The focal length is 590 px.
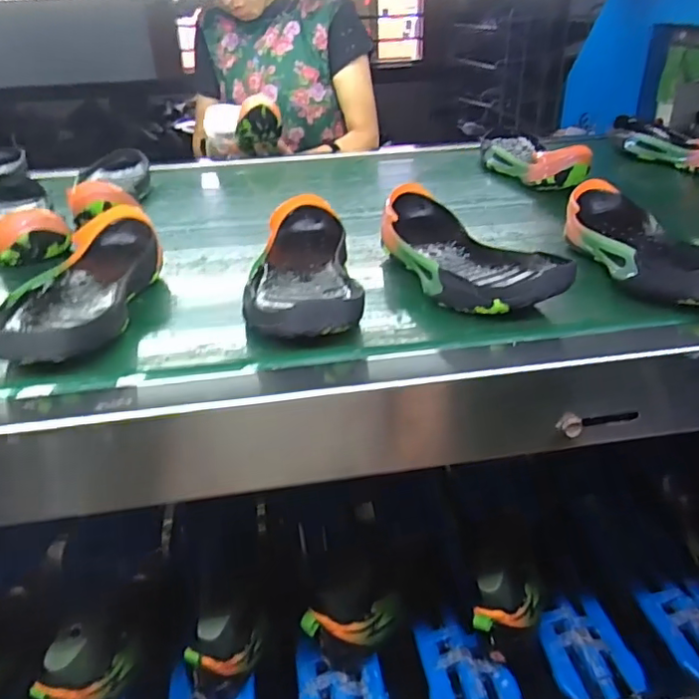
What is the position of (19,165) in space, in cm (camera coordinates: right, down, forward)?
(-48.4, -26.9, 86.7)

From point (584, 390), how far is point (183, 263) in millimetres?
761

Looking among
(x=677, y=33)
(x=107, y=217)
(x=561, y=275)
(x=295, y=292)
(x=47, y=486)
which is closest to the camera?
(x=561, y=275)

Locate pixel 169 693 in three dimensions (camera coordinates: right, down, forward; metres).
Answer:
(-0.199, 0.380, 0.653)

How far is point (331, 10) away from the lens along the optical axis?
131.3 cm

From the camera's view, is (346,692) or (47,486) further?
(47,486)

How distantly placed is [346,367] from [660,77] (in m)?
1.10

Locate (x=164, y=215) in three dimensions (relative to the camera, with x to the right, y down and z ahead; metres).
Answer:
(-0.241, -0.175, 0.771)

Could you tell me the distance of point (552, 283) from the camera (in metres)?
0.44

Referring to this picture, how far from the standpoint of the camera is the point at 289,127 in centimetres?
139.5

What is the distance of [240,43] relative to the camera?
1374mm

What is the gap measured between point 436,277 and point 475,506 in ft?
1.41

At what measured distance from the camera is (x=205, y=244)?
0.67m

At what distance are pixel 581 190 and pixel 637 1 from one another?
2.524ft

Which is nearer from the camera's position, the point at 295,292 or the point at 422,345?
the point at 422,345

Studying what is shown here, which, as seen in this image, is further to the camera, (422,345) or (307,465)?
(307,465)

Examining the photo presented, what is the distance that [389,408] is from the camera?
959mm

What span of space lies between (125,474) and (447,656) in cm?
55.0

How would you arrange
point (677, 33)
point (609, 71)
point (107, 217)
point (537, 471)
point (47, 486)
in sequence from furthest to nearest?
1. point (609, 71)
2. point (677, 33)
3. point (47, 486)
4. point (537, 471)
5. point (107, 217)

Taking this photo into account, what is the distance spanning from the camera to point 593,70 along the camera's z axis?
1.34 metres

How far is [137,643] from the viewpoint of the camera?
0.67m

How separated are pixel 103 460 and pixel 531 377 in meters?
0.66

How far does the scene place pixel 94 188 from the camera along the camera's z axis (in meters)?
0.70
